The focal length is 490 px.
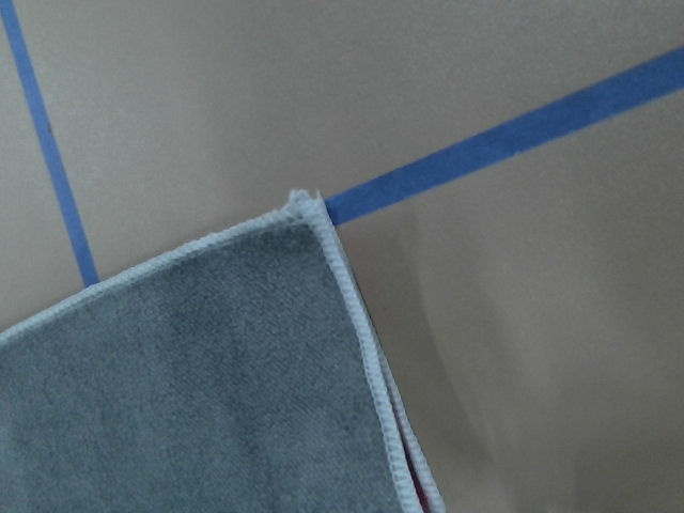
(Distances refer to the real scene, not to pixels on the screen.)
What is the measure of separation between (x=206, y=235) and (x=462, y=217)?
0.326 feet

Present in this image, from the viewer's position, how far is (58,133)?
226mm

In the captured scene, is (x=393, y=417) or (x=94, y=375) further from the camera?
(x=94, y=375)

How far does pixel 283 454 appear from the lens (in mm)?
177

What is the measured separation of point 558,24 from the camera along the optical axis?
0.138 meters

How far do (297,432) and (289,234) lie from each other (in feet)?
0.230

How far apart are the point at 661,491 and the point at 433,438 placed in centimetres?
6.4

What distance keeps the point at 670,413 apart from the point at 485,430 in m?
0.051

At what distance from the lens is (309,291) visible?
17.1 cm

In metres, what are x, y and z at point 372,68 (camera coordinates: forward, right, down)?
(0.161, 0.010, -0.061)

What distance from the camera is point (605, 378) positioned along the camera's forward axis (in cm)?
14.0

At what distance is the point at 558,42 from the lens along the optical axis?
0.138m

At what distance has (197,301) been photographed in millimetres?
190

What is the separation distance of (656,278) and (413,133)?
3.18 inches

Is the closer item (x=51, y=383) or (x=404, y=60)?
(x=404, y=60)

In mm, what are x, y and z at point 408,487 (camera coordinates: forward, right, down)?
(155, 21, 73)

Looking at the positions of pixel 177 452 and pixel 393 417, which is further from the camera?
pixel 177 452

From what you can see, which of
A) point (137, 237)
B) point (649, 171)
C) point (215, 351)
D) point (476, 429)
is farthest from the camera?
point (137, 237)

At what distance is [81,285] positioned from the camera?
227 millimetres

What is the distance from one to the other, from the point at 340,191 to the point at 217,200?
0.052 m

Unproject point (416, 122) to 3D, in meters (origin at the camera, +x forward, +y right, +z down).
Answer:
(0.157, 0.024, -0.042)

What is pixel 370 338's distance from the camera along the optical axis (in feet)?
0.537

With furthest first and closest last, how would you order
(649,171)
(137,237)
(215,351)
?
1. (137,237)
2. (215,351)
3. (649,171)
